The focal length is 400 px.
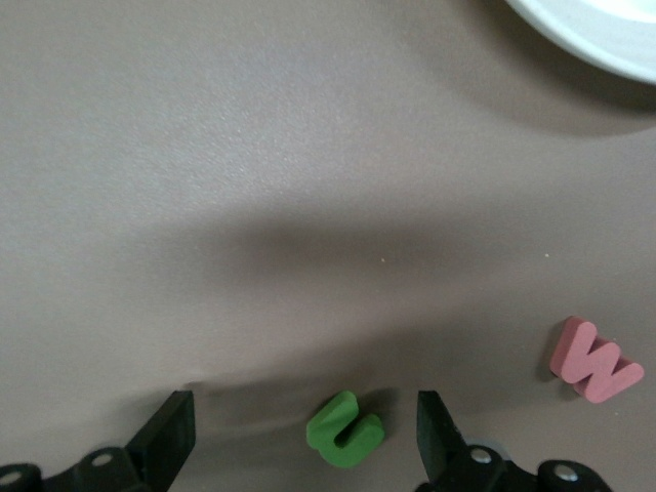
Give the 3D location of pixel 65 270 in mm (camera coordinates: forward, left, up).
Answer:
(144, 97, -7)

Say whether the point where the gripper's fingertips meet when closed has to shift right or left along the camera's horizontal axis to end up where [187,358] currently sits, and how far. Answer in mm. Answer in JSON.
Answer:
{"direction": "left", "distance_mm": 45}

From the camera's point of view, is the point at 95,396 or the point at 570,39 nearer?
the point at 570,39

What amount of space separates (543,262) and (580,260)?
1.6 centimetres

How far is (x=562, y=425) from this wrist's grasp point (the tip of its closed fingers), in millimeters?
109

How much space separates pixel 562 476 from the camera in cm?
9.5

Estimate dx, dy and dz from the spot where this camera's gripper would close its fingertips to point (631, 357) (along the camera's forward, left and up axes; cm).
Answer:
(0.0, -13.6, 1.8)

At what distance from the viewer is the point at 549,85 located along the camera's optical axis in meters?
0.147

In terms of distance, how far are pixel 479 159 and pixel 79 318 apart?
0.527 feet

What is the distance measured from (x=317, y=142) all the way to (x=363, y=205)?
0.028 metres

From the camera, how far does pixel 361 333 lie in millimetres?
155

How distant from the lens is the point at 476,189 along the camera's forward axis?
0.151 meters

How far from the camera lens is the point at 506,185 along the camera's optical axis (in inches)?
5.96

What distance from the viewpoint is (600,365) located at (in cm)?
15.6

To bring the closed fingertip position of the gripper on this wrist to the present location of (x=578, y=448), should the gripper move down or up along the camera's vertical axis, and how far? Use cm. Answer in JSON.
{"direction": "down", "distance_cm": 2.2}

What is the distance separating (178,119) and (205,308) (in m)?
0.069

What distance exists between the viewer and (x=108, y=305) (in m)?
0.146

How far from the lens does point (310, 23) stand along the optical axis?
0.455 ft

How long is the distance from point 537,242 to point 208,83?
0.137 m

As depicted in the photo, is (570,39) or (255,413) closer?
(570,39)

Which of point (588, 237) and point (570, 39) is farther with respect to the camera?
point (588, 237)

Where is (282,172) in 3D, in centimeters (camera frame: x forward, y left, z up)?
(14.5, 1.8, 2.8)

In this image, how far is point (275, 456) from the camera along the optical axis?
0.159 meters

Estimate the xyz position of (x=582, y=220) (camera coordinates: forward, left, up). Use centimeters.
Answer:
(15.5, -9.9, 1.2)

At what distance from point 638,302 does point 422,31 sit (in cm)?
13.8
